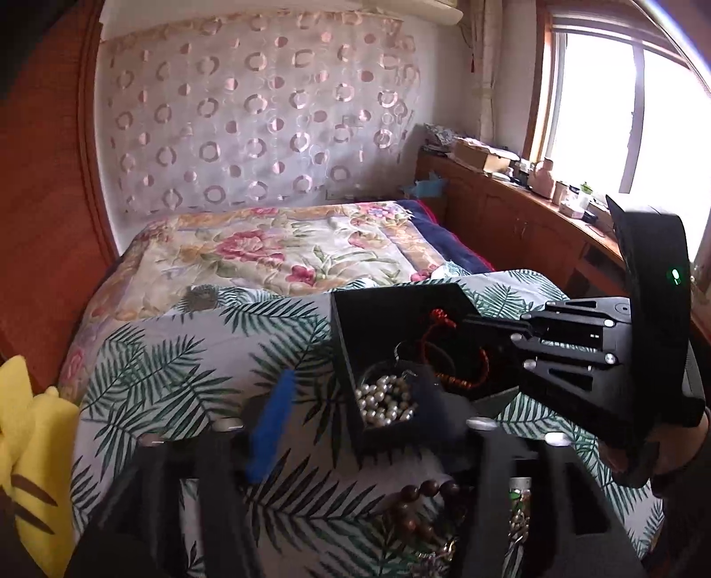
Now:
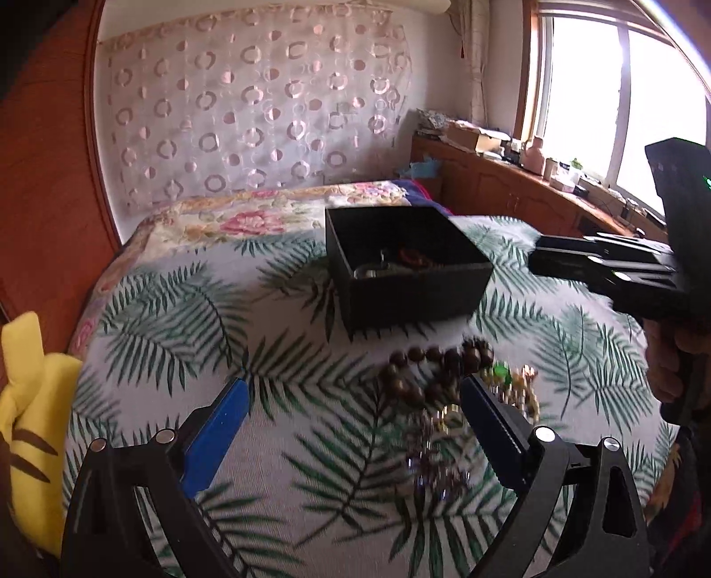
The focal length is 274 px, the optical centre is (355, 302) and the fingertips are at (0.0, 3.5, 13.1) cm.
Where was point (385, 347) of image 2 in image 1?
[396, 475]
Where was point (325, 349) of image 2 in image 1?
[331, 479]
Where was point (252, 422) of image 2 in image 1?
[260, 552]
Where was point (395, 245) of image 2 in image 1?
[409, 335]
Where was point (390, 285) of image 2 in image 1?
[408, 427]
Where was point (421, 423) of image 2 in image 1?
[429, 563]
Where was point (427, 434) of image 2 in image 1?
[433, 570]
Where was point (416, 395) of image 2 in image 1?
[424, 532]
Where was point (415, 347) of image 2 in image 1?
[427, 483]
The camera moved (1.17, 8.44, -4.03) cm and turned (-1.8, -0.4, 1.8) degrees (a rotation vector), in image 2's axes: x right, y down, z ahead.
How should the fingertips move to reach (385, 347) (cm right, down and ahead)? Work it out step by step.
Match in image 1: (396, 475)
Lens distortion: too large to triangulate
Estimated depth ≈ 21.6 cm
Right of the camera = (x - centre x) × depth / focal length = (385 - 355) × 21.6 / 274 = 2.4 cm
Down from the camera = (y - centre y) × depth / focal length = (347 - 302) × 21.6 / 274 = 3.5 cm
From the fingertips = (right, down, depth) - fingertips = (2.4, 3.5, 21.6) - (0.0, 3.5, 13.1) = (2.4, 0.0, 8.5) cm
If I closed now, would that point be between the fingertips? no
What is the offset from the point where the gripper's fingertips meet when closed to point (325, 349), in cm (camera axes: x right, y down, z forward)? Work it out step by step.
Match in image 1: (331, 479)
Lens distortion: too large to triangulate
Estimated depth ≈ 21.2 cm
Right of the camera = (x - centre x) × depth / focal length = (325 - 355) × 21.2 / 274 = -2.3 cm
Down from the camera = (y - centre y) × depth / focal length = (349 - 302) × 21.2 / 274 = 3.6 cm
From the fingertips = (right, down, depth) - fingertips = (-2.3, 3.6, 21.2) - (0.0, 3.5, 13.1) = (-2.3, 0.1, 8.1) cm
If I closed now, would that point be between the fingertips? no
